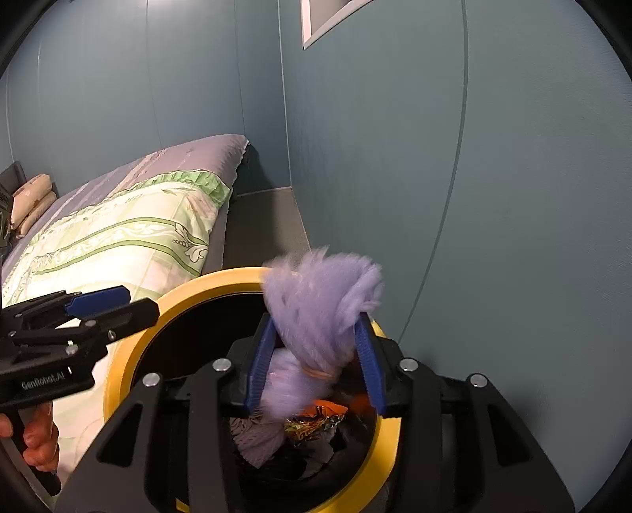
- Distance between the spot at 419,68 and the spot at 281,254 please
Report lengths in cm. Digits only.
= 101.8
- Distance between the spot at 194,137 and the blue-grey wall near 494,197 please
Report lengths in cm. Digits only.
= 164.4
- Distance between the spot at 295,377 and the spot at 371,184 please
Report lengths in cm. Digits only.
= 32.0
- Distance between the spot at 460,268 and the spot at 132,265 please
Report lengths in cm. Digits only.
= 43.3
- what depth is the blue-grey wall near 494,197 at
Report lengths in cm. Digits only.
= 13.6
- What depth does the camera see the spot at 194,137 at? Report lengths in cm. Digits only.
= 129.8
